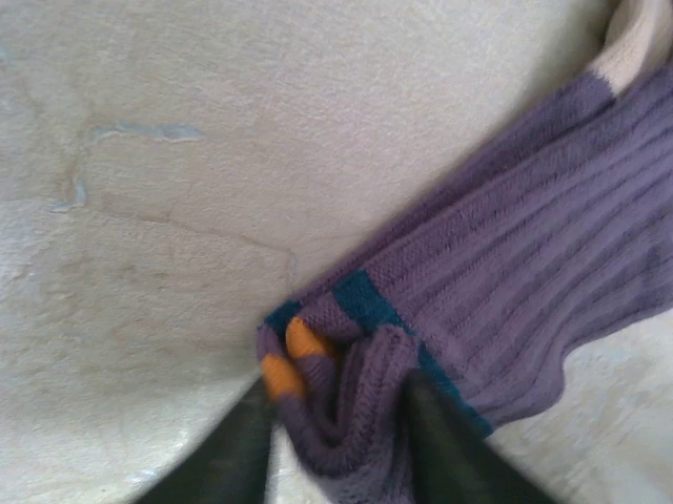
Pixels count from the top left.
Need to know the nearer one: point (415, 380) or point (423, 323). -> Point (415, 380).
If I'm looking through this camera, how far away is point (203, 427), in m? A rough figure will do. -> 0.10 metres.
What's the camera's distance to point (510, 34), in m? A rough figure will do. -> 0.10 metres.
